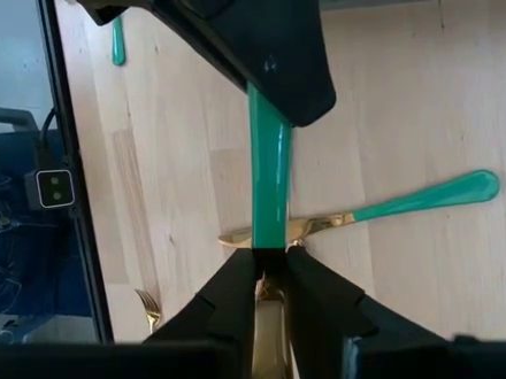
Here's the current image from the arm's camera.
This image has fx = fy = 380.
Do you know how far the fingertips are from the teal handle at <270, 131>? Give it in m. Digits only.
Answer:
0.039
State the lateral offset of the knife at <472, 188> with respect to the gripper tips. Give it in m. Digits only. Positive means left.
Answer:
-0.160
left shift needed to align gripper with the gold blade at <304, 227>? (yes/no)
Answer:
no
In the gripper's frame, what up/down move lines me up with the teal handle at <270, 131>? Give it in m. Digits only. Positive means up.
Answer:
0.039
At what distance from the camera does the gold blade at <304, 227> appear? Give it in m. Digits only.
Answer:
0.327
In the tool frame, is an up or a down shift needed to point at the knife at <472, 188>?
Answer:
down
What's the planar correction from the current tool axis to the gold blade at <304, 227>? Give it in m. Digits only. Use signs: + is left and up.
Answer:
[-0.051, -0.077]
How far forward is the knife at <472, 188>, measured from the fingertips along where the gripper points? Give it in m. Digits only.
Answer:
0.157
